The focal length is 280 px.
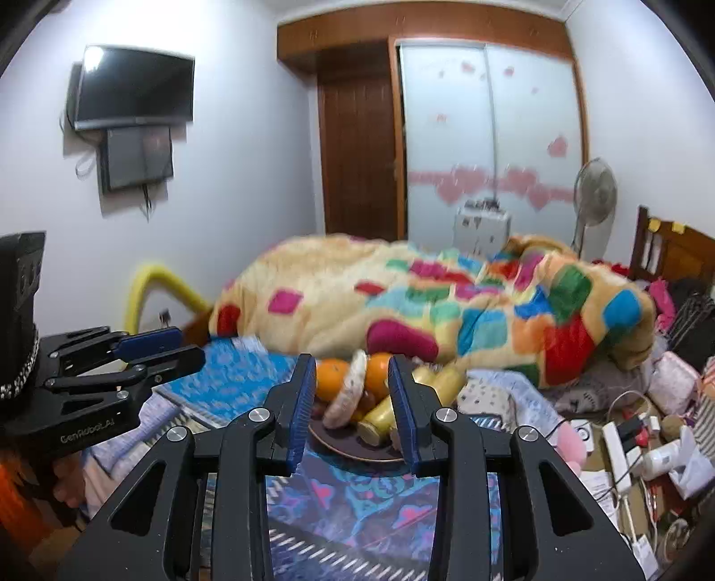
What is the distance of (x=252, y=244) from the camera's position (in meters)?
1.975

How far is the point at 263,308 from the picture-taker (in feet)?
2.462

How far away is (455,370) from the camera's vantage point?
0.292 metres

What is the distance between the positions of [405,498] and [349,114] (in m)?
2.982

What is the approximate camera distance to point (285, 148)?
2.194 m

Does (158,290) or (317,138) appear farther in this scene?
(317,138)

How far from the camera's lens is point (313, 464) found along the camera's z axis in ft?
0.867

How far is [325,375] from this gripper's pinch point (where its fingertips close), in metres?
0.219

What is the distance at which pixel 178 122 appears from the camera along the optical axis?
1.025 m

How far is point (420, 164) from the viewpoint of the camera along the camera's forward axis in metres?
1.877

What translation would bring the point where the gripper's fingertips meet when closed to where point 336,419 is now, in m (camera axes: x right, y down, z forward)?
(-0.015, 0.100, 0.157)

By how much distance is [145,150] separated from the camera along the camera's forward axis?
0.906 meters

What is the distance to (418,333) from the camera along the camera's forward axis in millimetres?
553

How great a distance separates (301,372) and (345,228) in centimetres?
291.7

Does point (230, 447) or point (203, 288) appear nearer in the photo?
point (230, 447)

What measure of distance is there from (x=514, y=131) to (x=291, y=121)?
6.369 ft

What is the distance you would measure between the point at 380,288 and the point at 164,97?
1.412 m

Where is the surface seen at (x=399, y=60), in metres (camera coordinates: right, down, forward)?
(0.388, -1.827, 1.534)

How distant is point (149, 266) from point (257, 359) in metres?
1.101

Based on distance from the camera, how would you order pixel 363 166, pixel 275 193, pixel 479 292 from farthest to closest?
pixel 363 166, pixel 275 193, pixel 479 292

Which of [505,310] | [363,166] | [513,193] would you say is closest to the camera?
[505,310]

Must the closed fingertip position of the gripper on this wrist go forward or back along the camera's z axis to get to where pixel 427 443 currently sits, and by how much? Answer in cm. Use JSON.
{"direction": "back", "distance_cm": 6.0}

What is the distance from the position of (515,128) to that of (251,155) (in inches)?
77.89

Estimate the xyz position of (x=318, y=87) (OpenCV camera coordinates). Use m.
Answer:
(-0.330, -2.240, 2.339)

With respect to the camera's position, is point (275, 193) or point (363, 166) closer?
point (275, 193)

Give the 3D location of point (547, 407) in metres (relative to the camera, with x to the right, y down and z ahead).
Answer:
(0.399, 0.223, 0.419)

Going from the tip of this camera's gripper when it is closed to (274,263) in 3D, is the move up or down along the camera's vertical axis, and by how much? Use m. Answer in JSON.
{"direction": "up", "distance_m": 0.147}
